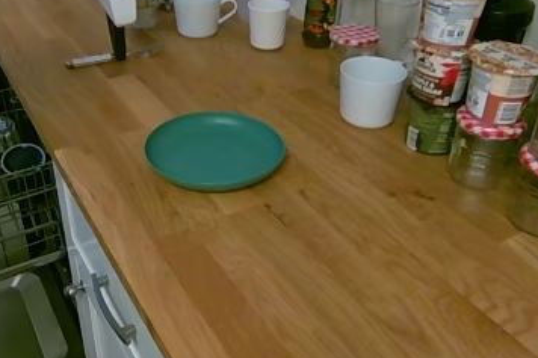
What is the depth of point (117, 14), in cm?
97.9
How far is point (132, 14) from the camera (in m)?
0.99
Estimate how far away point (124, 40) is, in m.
1.09
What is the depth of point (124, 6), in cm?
97.7
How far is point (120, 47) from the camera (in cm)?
109.7
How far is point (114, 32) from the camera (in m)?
1.07
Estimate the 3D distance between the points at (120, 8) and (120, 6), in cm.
0.3
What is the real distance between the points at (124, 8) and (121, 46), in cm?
12.7
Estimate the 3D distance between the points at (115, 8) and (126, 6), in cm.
1.8
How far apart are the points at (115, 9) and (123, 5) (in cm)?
1.5
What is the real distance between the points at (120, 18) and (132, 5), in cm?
3.0
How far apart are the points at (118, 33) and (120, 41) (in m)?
0.02
